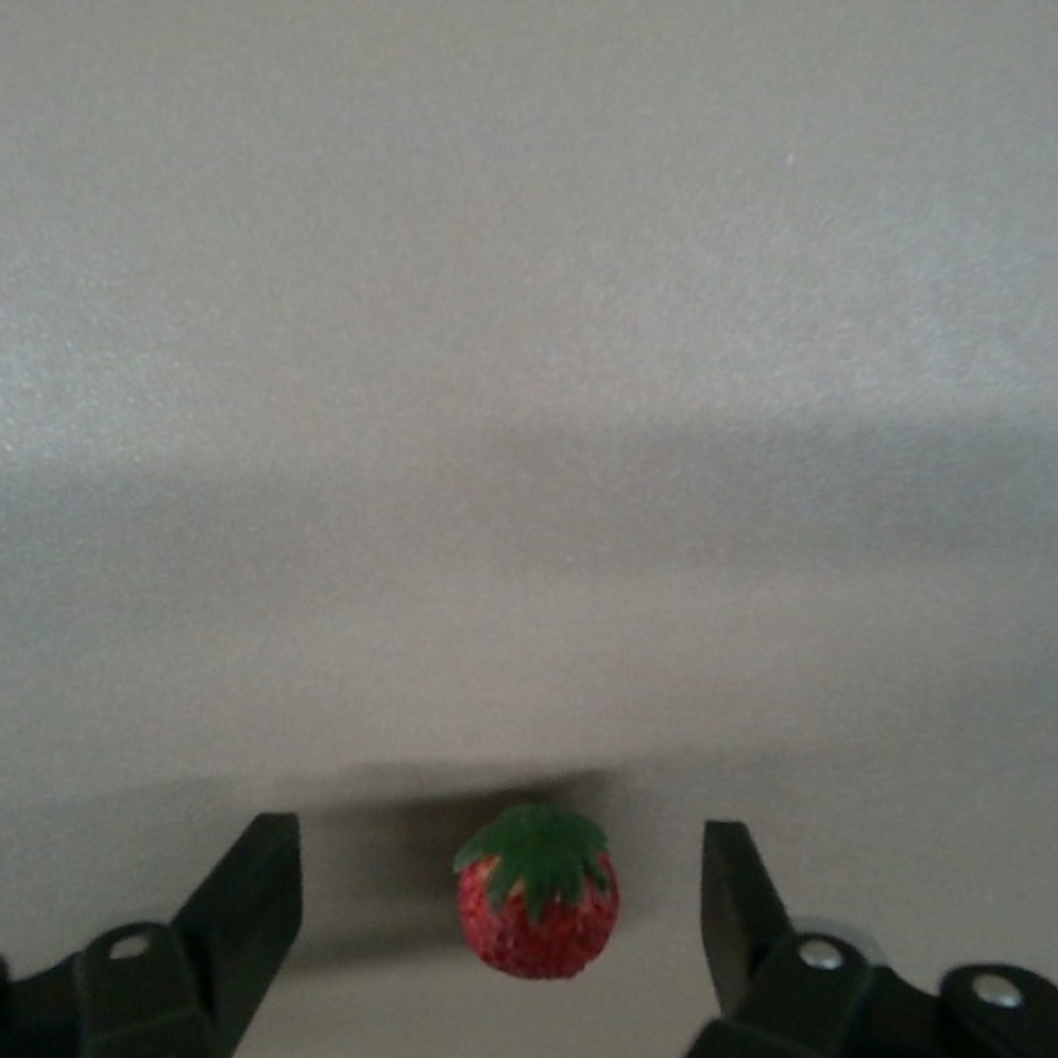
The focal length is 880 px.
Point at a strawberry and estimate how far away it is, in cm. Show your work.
Location: (535, 873)
Edges: (535, 805), (535, 977)
Size in the image = 977 − 805 = 172 px
Physical size ≈ 3.0 cm
Distance = focal length × physical size / size in the image = 880 × 3.0 / 172 = 15.3 cm
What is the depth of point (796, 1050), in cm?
8.6
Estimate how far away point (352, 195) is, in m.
0.161
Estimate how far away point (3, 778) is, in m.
0.167
